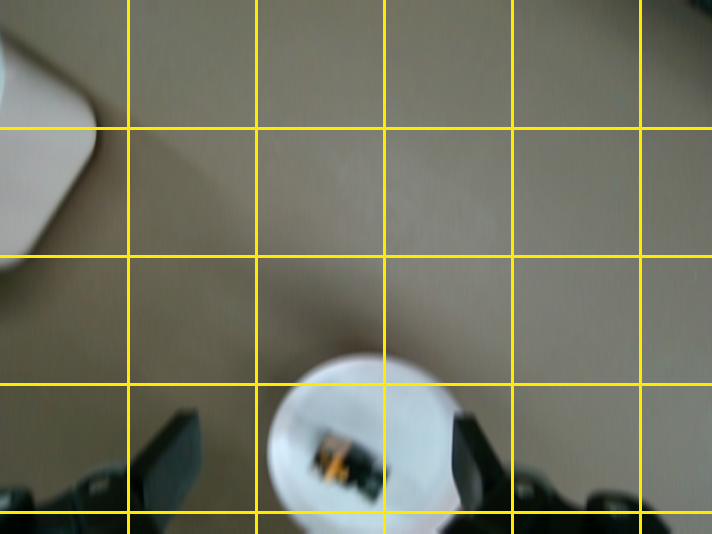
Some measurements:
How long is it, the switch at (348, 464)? I make the switch at (348, 464) about 6.5 centimetres.
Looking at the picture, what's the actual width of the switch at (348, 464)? About 3.7 centimetres across.
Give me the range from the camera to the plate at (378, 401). Estimated at 40.7 centimetres.
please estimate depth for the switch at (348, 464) Close to 37.7 centimetres.
